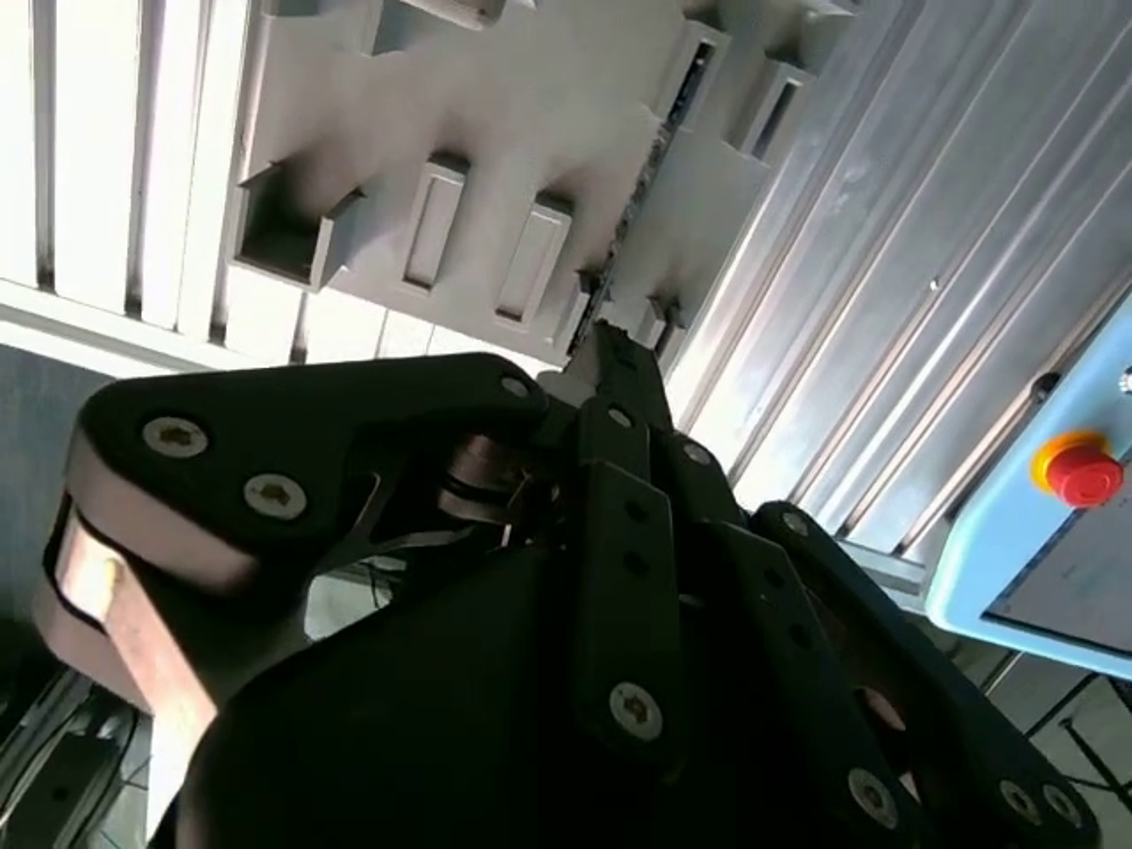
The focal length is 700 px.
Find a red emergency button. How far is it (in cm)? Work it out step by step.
Position in the image: (1083, 476)
Edges: (1060, 452), (1107, 500)
Apparent span = sqrt((1107 - 1060)^2 + (500 - 452)^2) = 67 px
Physical span: about 3.0 cm
Depth = focal length * physical span / apparent span = 700 * 3.0 / 67 = 31.3 cm
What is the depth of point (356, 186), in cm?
30.1
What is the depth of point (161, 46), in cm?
27.9
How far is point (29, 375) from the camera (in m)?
1.276
